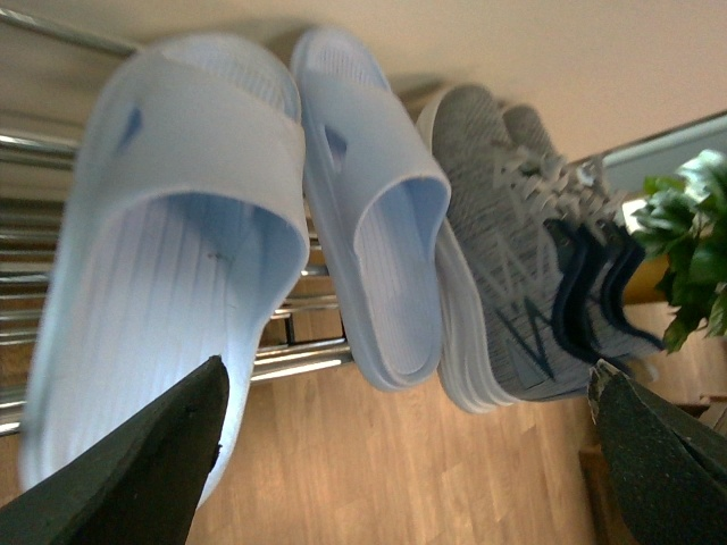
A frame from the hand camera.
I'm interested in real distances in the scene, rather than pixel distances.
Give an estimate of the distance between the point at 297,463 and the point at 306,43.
~70.6 centimetres.

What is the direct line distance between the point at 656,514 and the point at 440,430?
~96.1 centimetres.

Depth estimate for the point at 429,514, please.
~93.6 centimetres.

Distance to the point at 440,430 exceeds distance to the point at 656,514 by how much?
~90.8 centimetres.

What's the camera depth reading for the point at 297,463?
~78.9 centimetres.

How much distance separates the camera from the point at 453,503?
~97.7 centimetres.

